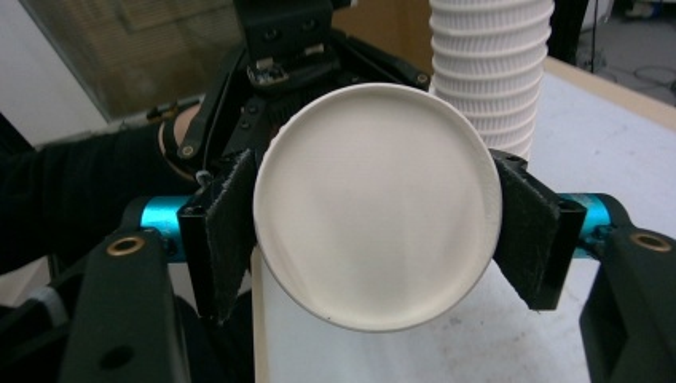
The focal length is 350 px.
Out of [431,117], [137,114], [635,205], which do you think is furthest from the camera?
[137,114]

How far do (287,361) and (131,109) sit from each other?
8.829 feet

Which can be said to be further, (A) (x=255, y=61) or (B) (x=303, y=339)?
(B) (x=303, y=339)

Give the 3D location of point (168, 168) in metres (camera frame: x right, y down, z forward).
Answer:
(-0.145, -0.019, 0.295)

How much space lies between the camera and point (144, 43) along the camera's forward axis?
7.364 feet

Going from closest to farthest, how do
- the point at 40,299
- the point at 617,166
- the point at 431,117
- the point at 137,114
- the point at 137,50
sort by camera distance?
the point at 40,299 → the point at 431,117 → the point at 617,166 → the point at 137,50 → the point at 137,114

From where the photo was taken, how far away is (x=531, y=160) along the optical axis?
42.1 cm

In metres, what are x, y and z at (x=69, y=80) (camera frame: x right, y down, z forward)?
(-1.723, -0.705, 2.202)

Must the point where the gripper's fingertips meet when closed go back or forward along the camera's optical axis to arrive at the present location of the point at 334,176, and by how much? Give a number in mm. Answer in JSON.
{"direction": "back", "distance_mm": 23}

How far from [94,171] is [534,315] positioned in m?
0.39

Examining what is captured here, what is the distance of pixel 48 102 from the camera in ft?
7.26

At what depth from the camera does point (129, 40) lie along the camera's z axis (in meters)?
2.21

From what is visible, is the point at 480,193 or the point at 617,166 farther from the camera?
the point at 617,166

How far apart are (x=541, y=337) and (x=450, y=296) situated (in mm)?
231

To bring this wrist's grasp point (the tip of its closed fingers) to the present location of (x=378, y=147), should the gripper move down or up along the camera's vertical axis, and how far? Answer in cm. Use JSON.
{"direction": "up", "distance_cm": 1.8}

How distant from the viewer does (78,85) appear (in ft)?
7.36

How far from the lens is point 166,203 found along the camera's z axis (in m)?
0.09

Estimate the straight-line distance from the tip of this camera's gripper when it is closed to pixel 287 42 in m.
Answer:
0.10

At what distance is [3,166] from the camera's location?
1.054 ft

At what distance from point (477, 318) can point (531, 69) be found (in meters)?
0.20

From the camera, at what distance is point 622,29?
2.13m

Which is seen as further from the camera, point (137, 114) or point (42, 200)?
point (137, 114)

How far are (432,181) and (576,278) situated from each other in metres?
0.28

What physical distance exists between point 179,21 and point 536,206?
8.710 feet

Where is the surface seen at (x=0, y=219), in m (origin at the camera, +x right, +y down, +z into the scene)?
(-0.304, 0.026, 0.311)

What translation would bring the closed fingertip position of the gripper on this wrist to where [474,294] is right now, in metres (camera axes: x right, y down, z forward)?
(0.111, 0.084, 0.191)

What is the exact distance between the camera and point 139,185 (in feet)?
1.00
